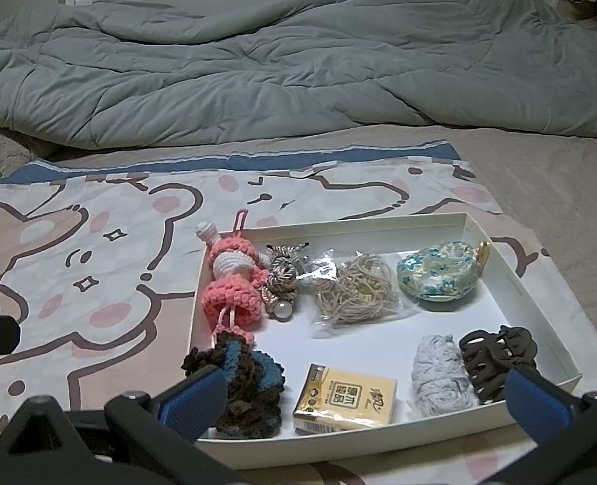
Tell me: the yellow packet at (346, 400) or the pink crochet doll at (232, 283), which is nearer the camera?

yellow packet

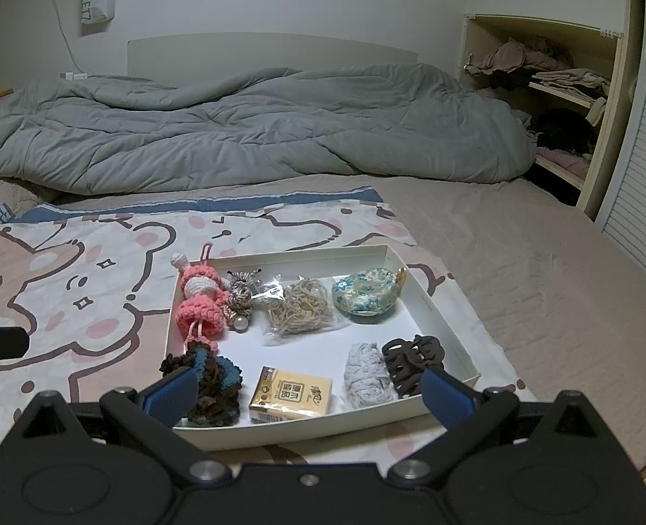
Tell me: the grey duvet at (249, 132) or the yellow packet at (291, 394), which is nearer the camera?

yellow packet

